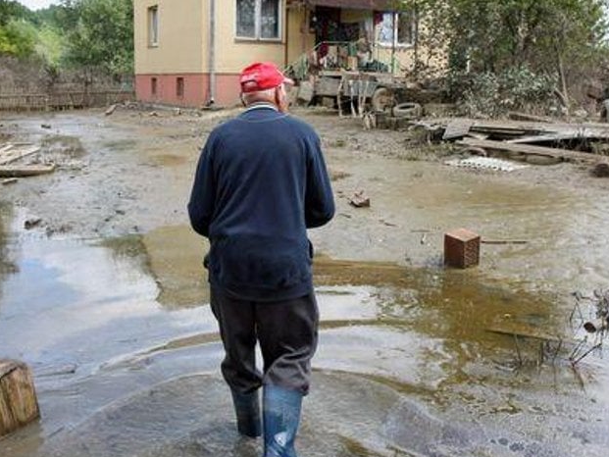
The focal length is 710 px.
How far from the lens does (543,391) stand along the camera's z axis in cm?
411

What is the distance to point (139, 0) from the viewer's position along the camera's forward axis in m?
29.3

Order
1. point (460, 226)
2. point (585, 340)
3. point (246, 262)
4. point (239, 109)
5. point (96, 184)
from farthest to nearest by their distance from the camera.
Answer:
point (239, 109) > point (96, 184) > point (460, 226) > point (585, 340) > point (246, 262)

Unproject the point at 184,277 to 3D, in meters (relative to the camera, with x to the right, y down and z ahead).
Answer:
(-1.04, 0.42, 6.30)

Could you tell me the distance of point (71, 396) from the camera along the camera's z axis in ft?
13.5

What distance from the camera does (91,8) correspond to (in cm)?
3671

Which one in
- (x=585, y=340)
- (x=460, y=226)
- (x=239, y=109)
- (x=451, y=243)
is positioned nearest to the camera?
(x=585, y=340)

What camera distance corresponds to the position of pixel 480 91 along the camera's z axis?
52.7 ft

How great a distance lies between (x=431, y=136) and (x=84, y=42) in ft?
96.2

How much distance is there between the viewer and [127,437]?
365cm

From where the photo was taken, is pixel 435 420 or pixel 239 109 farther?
pixel 239 109

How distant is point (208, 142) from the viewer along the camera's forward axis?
3.20 meters

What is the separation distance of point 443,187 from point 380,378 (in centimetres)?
614

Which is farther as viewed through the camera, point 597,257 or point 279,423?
point 597,257

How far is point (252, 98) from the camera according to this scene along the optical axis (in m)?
3.23

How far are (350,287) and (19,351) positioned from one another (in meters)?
2.61

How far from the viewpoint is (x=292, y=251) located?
122 inches

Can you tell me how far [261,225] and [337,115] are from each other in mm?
16891

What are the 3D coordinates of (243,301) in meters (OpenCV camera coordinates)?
(-0.27, 0.32, 3.17)

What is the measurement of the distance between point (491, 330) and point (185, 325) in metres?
2.19

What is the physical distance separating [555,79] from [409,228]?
35.7ft

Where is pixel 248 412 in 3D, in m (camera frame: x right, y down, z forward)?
(-0.27, 0.90, 3.55)

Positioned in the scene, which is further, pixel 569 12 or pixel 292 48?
pixel 292 48
